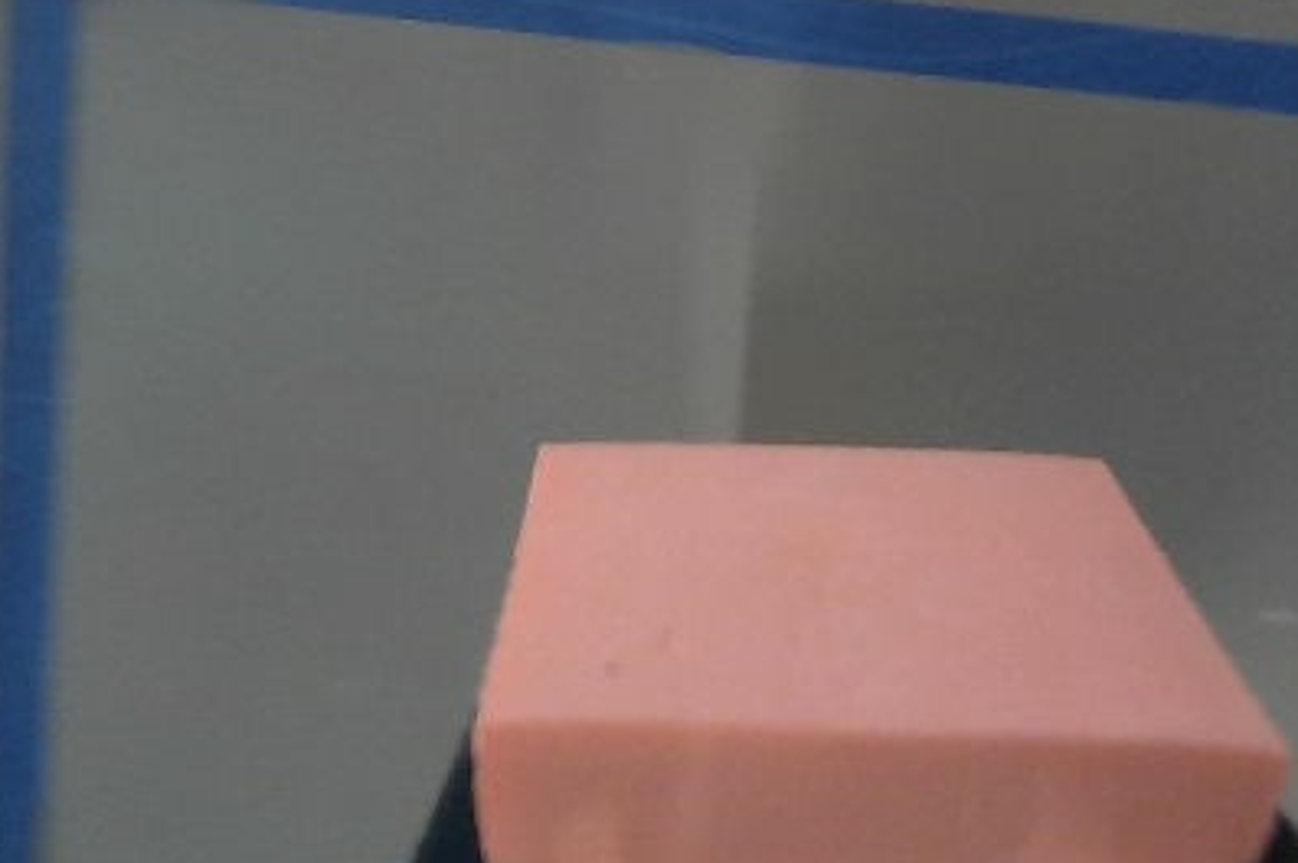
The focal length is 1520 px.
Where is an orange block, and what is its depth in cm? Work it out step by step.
Position in the image: (851, 724)
Edges: (478, 722), (1266, 722)
Span in pixels = 1266 − 478 = 788 px
Physical span ≈ 6.5 cm
Distance = focal length × physical span ÷ span in pixels = 1520 × 6.5 ÷ 788 = 12.5 cm
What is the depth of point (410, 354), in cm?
21.8
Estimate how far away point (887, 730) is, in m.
0.12
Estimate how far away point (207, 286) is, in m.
0.22
